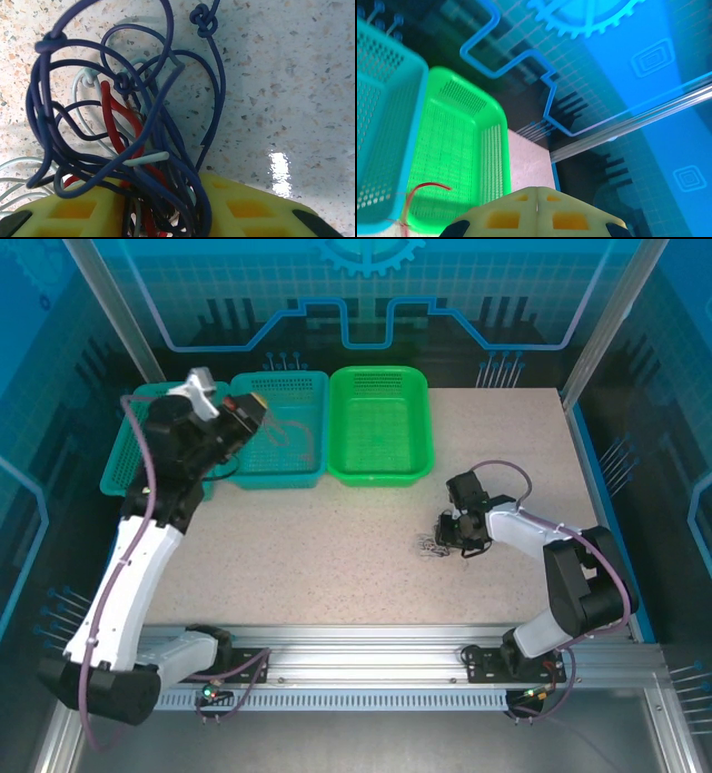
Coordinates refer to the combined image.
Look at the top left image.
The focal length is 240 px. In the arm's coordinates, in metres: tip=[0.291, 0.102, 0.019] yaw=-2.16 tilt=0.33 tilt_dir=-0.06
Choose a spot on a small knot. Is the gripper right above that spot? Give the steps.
Small knot: at (204, 20)
Going straight down, the gripper lands at: (160, 184)
Gap right in the image ≈ 0.015 m
Gap up in the image ≈ 0.060 m
Image right, in the arm's axes = (cos(yaw), sin(yaw)) = (cos(-2.16), sin(-2.16)) = (-0.556, -0.831)
Image up, in the arm's axes = (-sin(yaw), cos(yaw)) = (0.831, -0.556)
Move = gap right × image right + gap up × image up = 0.015 × (-0.556, -0.831) + 0.060 × (0.831, -0.556) = (0.042, -0.046) m
Goal = tip + move = (0.291, 0.102) + (0.042, -0.046) = (0.333, 0.056) m
Length of the move = √(0.042² + (-0.046)²) = 0.062 m
Lined up (within 0.02 m)? 0.062 ≥ 0.02, so no
